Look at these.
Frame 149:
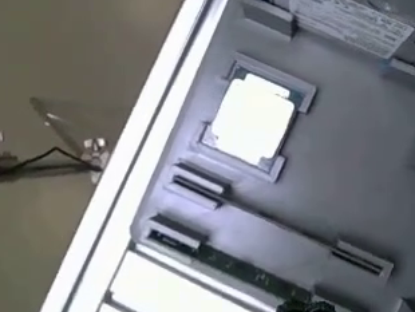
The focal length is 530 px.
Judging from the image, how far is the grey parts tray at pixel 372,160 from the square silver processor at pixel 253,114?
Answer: 0.079m
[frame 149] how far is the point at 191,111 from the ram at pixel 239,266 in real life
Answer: 0.102m
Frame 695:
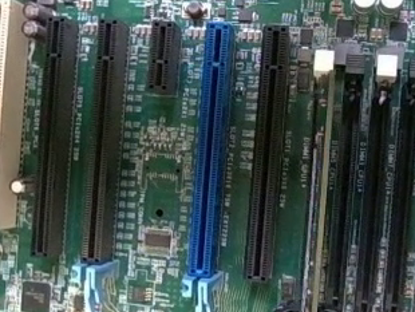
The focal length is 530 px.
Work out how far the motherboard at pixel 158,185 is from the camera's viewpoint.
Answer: 0.201m
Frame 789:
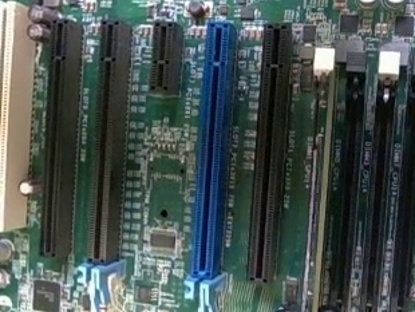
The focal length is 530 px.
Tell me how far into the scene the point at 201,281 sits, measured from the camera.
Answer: 0.183m
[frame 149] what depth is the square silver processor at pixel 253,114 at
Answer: 0.319m
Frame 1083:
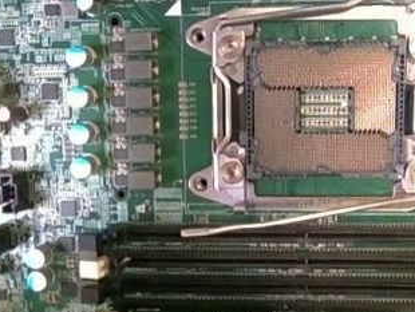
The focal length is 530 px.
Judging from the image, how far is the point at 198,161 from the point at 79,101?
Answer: 0.049m
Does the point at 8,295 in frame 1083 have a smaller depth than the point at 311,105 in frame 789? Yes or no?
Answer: no
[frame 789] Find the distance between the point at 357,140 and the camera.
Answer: 0.176m
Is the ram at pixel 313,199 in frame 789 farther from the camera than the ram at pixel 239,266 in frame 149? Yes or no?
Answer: no
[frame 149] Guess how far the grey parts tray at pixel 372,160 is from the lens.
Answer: 0.319m
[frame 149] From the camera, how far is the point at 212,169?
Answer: 0.334m
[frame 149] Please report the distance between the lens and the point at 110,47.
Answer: 1.282m
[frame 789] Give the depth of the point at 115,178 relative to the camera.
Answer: 0.202m
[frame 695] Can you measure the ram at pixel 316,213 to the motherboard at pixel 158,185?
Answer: 0.060m
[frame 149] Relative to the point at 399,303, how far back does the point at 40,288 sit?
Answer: 0.974m
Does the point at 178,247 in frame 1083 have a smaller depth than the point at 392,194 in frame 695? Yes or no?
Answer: no
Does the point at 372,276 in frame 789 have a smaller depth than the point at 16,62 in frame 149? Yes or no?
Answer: yes
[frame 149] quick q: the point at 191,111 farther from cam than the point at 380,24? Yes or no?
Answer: yes
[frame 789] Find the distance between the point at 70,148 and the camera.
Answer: 0.207m
